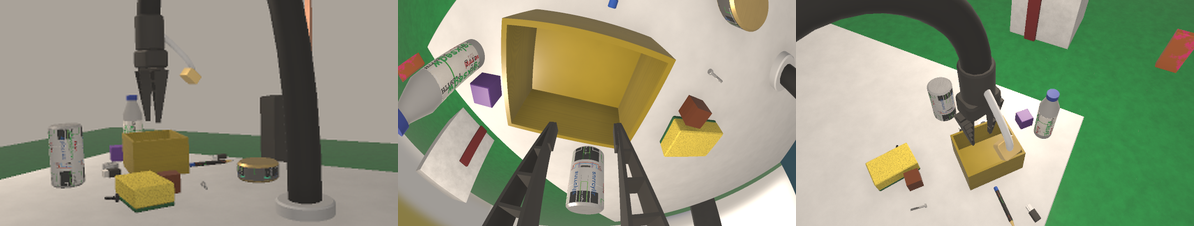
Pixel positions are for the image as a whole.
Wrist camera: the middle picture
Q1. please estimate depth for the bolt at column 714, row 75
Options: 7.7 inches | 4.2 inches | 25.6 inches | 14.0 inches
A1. 7.7 inches

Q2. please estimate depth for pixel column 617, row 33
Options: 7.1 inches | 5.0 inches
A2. 5.0 inches

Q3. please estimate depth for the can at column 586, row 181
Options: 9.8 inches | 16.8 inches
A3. 9.8 inches

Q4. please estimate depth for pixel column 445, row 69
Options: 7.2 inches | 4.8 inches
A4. 4.8 inches

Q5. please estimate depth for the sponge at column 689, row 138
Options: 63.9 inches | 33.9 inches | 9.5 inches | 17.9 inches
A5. 9.5 inches

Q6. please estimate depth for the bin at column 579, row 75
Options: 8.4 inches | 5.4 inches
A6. 8.4 inches

